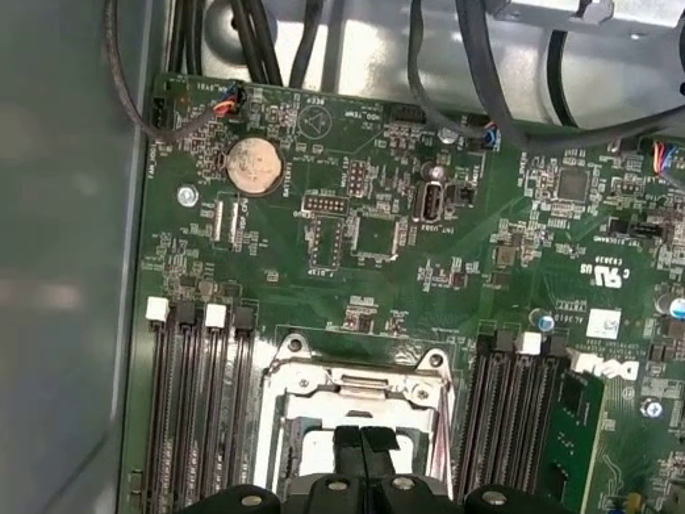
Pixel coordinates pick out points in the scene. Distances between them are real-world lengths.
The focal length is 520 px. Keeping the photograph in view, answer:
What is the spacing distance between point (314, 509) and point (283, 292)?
112 mm

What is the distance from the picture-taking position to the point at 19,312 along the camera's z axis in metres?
0.121

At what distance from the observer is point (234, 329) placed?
0.642ft

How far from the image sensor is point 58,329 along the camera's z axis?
0.143m

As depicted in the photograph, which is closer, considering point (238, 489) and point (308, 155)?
point (238, 489)

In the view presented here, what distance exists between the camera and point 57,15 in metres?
0.121

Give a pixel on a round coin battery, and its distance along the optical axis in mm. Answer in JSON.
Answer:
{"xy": [255, 166], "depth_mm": 190}

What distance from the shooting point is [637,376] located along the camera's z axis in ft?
0.715

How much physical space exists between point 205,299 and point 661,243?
18.4 centimetres

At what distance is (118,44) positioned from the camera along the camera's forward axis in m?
0.159

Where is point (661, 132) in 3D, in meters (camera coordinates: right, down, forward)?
(0.130, -0.051, 0.213)

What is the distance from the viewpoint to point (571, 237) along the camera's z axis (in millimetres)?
209

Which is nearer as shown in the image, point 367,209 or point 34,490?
point 34,490

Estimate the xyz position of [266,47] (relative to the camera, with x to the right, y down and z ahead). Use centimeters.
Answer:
(-3.0, -8.2, 20.1)

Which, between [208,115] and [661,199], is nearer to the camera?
[208,115]

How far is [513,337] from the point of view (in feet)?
0.634

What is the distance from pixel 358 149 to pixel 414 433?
113mm

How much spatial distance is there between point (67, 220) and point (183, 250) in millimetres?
60
